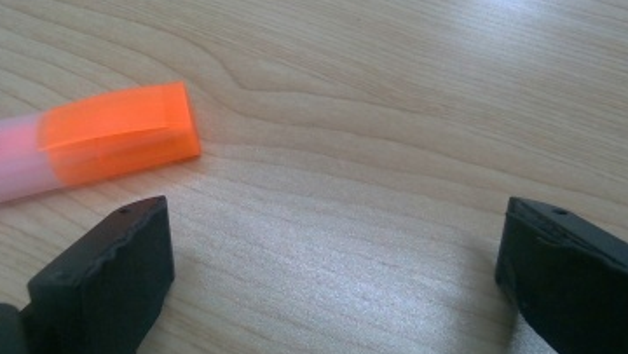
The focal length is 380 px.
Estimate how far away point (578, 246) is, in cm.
6.6
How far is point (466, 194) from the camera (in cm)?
11.4
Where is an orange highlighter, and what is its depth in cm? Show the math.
Pixel: (122, 131)
Edge pixels: (50, 110), (67, 186)
Size in the image = √((67 − 50)² + (186 − 110)²) = 78 px
Physical size ≈ 2.3 cm
Distance = focal length × physical size / size in the image = 380 × 2.3 / 78 = 11.2 cm
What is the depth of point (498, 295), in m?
0.10
